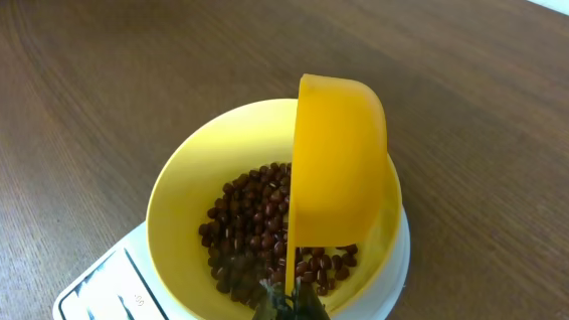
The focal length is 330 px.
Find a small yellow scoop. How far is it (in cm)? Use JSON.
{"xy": [340, 151], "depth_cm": 9.7}
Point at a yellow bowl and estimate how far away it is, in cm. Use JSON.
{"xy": [243, 141], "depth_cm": 19.3}
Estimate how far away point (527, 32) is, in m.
0.304
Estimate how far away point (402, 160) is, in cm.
25.2
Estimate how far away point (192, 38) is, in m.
0.365
